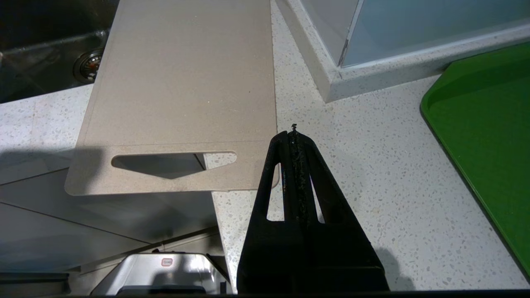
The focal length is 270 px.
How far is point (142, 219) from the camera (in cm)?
73.3
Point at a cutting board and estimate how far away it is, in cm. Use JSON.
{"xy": [181, 91], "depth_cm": 37.8}
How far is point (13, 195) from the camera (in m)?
0.42
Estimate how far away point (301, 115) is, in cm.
36.5
